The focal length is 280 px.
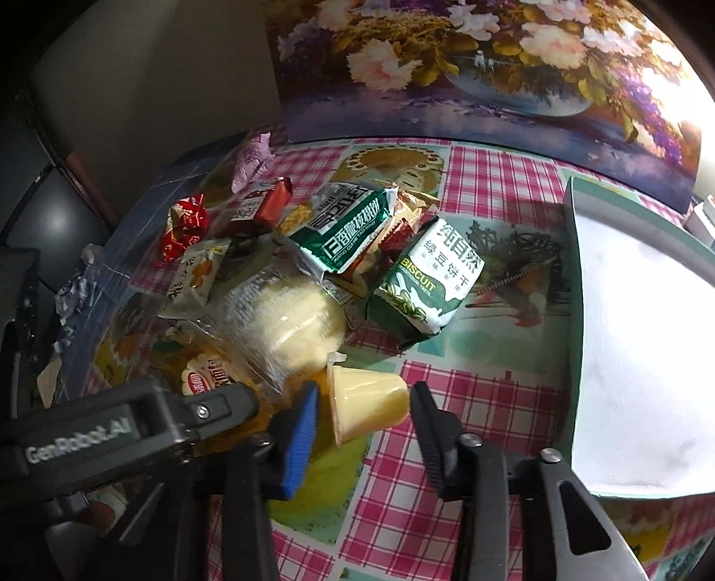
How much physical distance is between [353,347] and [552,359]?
124mm

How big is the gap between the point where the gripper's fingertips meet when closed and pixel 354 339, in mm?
46

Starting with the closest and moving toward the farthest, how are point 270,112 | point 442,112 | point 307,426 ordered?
point 307,426
point 442,112
point 270,112

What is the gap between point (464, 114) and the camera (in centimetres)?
23.3

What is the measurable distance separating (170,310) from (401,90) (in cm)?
33.6

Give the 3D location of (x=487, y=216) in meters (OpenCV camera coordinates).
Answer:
(0.101, -0.079, 0.194)

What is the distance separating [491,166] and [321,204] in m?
0.19

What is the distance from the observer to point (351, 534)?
0.369ft

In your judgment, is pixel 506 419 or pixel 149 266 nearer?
pixel 506 419

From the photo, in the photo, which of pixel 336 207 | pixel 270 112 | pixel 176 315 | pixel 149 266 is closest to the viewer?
pixel 336 207

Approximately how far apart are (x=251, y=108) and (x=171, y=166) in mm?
285

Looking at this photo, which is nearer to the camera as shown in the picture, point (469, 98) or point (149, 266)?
point (469, 98)

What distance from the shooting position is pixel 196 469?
61 millimetres

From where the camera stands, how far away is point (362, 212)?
0.480 ft

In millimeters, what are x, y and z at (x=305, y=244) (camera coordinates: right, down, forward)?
(-30, -37, 141)

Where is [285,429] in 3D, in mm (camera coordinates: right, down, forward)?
(-26, 38, 84)

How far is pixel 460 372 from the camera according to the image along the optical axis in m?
0.14

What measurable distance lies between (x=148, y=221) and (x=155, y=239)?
103 millimetres

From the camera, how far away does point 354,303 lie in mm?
152

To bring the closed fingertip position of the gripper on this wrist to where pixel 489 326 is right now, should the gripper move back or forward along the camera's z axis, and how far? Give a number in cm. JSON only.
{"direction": "forward", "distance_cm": 2.5}

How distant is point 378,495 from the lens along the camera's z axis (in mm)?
122

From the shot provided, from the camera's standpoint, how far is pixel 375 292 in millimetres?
134

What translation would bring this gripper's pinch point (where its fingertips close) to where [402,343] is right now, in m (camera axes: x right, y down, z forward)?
(0.021, -0.021, 0.014)

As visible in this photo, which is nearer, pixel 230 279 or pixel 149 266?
pixel 230 279

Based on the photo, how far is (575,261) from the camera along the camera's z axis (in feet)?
0.45

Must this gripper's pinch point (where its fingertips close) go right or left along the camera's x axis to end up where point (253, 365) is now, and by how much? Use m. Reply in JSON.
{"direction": "left", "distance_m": 0.056}

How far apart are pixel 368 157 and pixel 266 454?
29.3 cm
